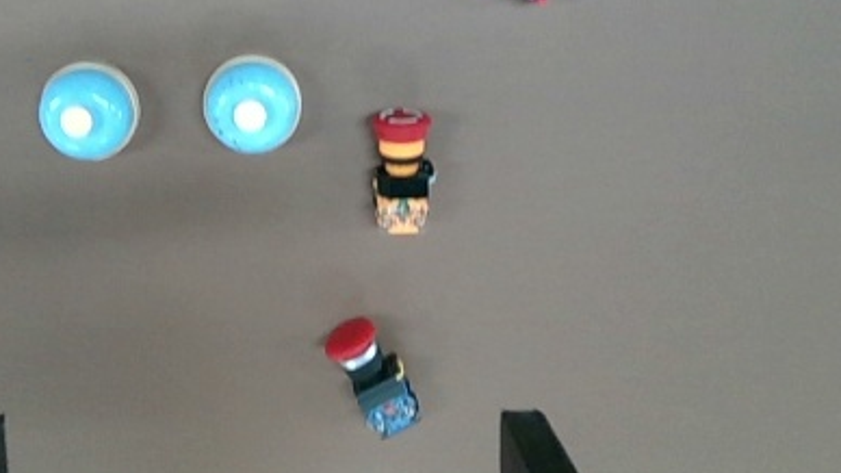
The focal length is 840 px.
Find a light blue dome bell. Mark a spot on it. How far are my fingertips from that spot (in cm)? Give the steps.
Where the fingertips would meet: at (253, 428), depth ~ 16.4 cm
Light blue dome bell: at (89, 109), depth ~ 51.7 cm
Ahead = object depth - fingertip depth = 51.7 - 16.4 = 35.3 cm
Right of the fingertips ~ -12.4 cm
Down from the fingertips ~ -6.8 cm
Straight-line distance = sqrt(ahead**2 + right**2 + down**2) = sqrt(35.3**2 + (-12.4)**2 + (-6.8)**2) = 38.0 cm
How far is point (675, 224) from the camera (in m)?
0.57
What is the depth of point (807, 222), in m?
0.57
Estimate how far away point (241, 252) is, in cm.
57.9
